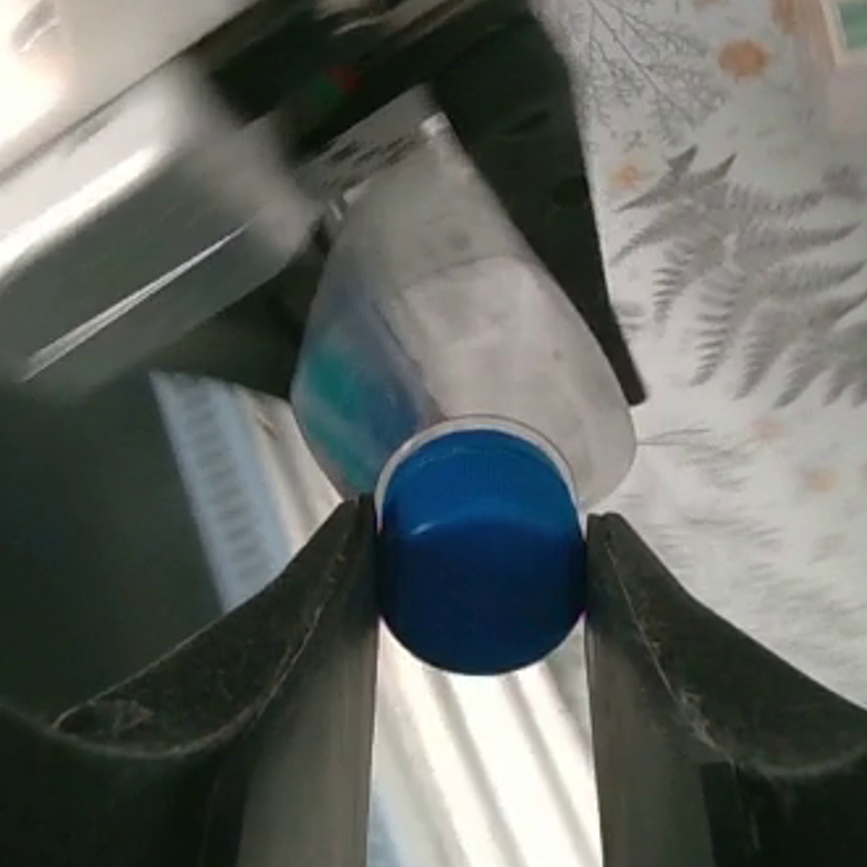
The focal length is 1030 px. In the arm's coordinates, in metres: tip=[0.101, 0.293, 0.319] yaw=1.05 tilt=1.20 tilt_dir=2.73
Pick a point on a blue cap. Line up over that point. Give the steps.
Blue cap: pixel (480, 525)
Spot straight below the gripper: (488, 526)
Error right in the picture ≈ 0.003 m
Error up in the picture ≈ -0.002 m
Picture right, in the arm's axes = (cos(yaw), sin(yaw)) = (cos(1.05), sin(1.05)) = (0.498, 0.867)
Picture up, in the arm's axes = (-sin(yaw), cos(yaw)) = (-0.867, 0.498)
Move = error right * picture right + error up * picture up = 0.003 * (0.498, 0.867) + (-0.002) * (-0.867, 0.498) = (0.003, 0.002) m
Target = tip + move = (0.101, 0.293) + (0.003, 0.002) = (0.104, 0.295) m
Distance to move = sqrt(0.003^2 + 0.002^2) = 0.004 m
Lined up already (within 0.02 m)? 0.004 < 0.02, so yes
